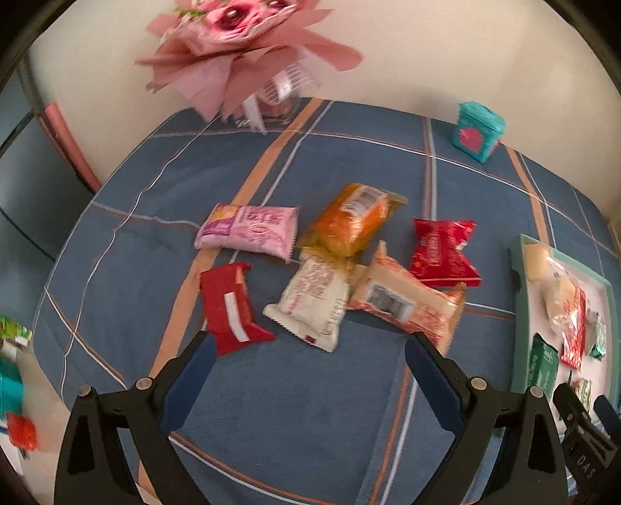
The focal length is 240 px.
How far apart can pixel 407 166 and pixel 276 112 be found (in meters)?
0.249

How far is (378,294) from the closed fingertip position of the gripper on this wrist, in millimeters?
78

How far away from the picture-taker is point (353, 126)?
351 millimetres

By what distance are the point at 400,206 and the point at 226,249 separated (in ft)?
0.634

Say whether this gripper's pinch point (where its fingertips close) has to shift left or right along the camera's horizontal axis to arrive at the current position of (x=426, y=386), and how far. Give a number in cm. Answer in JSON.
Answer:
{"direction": "right", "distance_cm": 4.8}

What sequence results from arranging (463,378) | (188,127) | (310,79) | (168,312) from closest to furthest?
(463,378), (168,312), (310,79), (188,127)

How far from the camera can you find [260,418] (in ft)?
0.554

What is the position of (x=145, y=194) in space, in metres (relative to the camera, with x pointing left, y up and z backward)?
(0.274, 0.122, -0.319)

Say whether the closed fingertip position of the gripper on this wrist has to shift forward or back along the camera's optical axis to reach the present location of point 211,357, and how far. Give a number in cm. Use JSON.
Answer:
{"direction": "back", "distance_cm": 3.5}

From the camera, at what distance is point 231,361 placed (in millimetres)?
194

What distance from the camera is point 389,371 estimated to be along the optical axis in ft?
0.595

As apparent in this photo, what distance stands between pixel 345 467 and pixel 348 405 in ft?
0.192

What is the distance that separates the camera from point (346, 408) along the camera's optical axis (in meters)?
0.170

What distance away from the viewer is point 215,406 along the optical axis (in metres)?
0.175

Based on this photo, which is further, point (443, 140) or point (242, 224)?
point (443, 140)

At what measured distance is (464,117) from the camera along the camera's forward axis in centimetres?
27.0

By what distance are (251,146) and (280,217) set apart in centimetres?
19.3

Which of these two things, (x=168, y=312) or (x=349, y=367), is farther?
(x=168, y=312)

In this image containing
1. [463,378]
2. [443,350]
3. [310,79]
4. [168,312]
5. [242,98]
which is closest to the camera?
[463,378]

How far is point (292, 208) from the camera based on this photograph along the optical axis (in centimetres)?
24.4

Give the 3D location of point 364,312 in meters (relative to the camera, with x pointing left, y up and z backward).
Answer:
(-0.049, -0.041, -0.208)

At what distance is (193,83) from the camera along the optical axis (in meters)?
0.213

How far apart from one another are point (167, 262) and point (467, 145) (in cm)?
48.4

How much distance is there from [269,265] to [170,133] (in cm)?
45.5

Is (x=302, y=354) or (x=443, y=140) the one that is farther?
(x=443, y=140)

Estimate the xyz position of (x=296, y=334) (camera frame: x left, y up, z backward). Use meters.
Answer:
(0.011, -0.056, -0.192)

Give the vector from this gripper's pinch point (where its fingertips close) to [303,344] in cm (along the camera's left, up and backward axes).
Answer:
(0.5, -3.2, -6.8)
